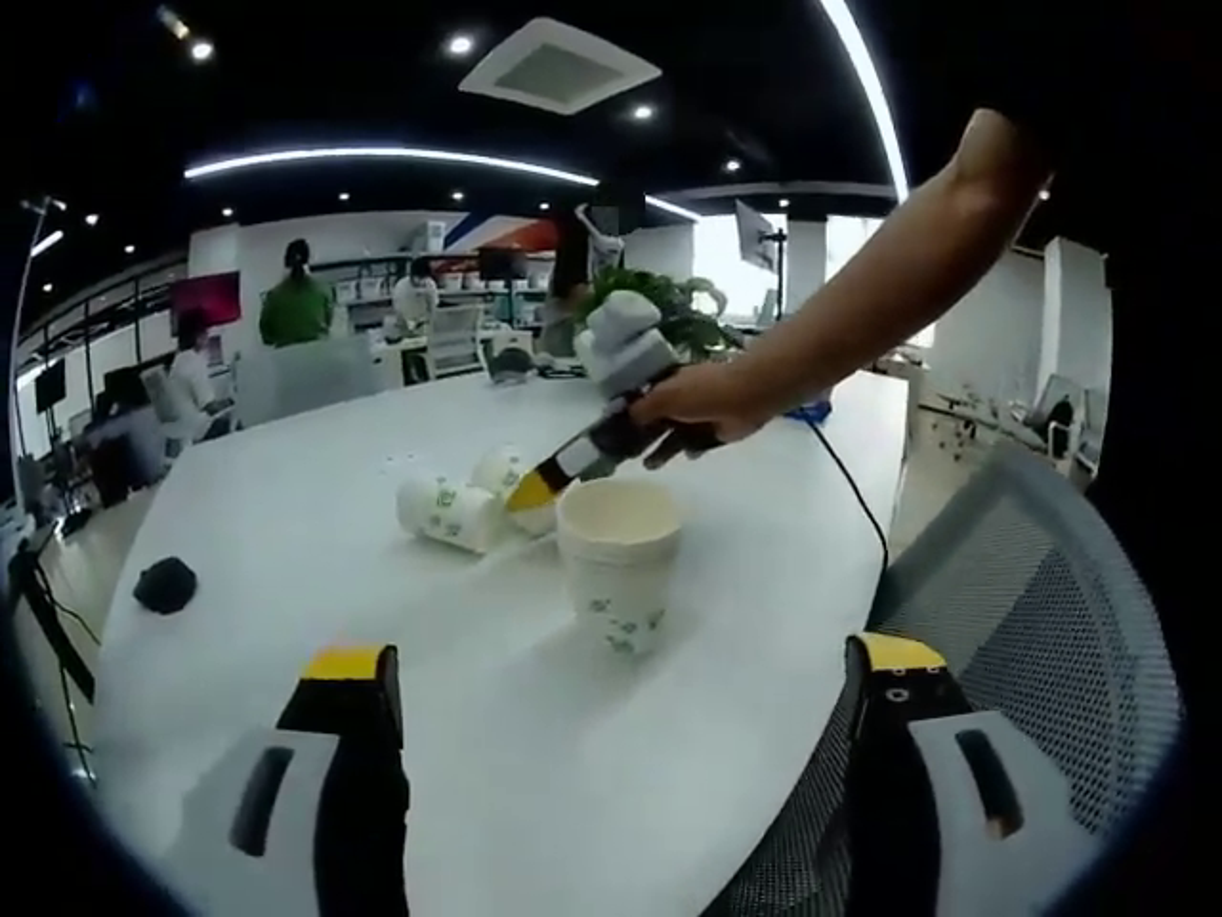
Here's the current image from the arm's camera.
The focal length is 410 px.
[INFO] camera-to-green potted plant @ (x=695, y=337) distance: 85 centimetres.
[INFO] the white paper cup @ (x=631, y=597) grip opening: 6 centimetres.
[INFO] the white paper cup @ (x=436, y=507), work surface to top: 6 centimetres.
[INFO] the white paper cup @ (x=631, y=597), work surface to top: 10 centimetres.
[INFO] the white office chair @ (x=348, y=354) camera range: 93 centimetres.
